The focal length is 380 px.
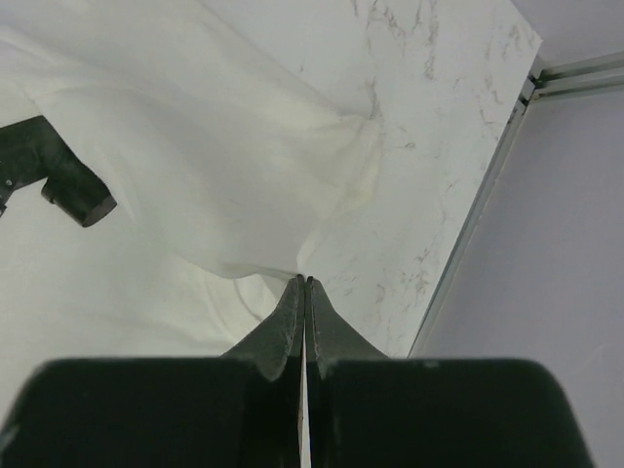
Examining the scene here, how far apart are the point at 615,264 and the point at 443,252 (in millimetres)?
158

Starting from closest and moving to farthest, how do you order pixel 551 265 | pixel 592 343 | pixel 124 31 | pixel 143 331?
1. pixel 124 31
2. pixel 143 331
3. pixel 592 343
4. pixel 551 265

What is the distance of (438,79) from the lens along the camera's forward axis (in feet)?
1.248

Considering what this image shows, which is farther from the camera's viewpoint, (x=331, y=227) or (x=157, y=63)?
(x=331, y=227)

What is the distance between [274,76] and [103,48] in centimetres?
12.1

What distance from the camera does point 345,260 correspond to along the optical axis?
36.7 centimetres

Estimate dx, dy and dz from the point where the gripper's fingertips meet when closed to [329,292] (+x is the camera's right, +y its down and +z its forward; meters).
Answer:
(0.020, 0.034, 0.215)

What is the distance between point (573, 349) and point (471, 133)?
0.240 metres

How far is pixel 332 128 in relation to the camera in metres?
0.330

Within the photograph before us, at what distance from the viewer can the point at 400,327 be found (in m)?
0.414

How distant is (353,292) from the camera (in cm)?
37.8

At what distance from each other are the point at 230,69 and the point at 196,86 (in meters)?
0.030

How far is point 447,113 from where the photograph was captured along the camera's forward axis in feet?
1.290

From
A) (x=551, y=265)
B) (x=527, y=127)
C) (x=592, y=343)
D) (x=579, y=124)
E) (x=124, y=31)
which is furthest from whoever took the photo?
(x=527, y=127)

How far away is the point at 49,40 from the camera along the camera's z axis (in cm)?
23.7

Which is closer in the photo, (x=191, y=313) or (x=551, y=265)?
(x=191, y=313)

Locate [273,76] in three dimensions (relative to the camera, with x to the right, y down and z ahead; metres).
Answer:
(-0.029, -0.127, 0.305)

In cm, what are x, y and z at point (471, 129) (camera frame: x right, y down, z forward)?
(17.6, -11.5, 41.3)

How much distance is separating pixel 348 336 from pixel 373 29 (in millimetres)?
329

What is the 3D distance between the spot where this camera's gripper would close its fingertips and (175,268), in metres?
0.180

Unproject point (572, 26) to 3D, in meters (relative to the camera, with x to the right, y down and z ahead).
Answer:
(0.283, -0.224, 0.407)

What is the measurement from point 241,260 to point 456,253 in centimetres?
27.4

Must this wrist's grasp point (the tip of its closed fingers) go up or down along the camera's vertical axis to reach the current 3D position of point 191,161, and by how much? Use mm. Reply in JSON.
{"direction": "up", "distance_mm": 76}

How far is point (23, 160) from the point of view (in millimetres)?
240

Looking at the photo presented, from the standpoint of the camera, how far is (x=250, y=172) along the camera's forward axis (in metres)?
0.309

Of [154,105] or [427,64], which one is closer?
[154,105]

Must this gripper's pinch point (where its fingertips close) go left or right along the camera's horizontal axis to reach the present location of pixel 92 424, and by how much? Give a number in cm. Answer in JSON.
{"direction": "left", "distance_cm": 1.6}
